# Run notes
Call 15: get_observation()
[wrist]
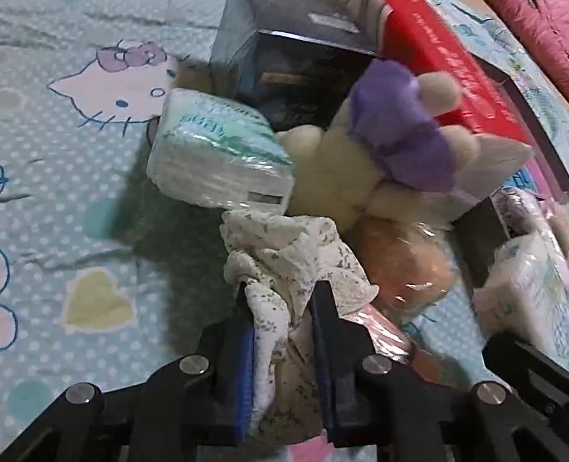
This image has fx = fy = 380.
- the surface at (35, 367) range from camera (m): 0.106
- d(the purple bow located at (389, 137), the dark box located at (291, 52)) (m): 0.069
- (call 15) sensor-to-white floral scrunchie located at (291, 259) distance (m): 0.111
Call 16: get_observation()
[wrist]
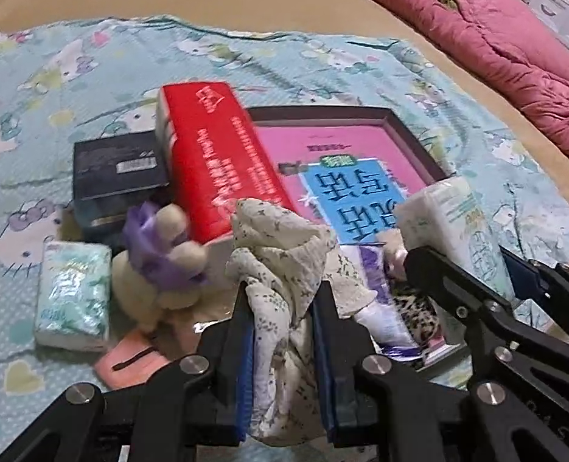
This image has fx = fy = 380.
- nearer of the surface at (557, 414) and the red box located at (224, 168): surface at (557, 414)
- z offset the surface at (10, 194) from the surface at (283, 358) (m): 0.180
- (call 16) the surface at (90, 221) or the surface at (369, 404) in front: surface at (369, 404)
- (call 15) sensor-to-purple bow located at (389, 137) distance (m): 0.141
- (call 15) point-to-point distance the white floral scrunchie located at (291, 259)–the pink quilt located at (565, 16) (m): 1.250
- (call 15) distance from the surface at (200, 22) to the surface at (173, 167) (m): 0.177
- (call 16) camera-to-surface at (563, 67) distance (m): 0.745
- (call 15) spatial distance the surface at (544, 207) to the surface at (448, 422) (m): 0.266
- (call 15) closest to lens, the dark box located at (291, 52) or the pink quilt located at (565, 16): dark box
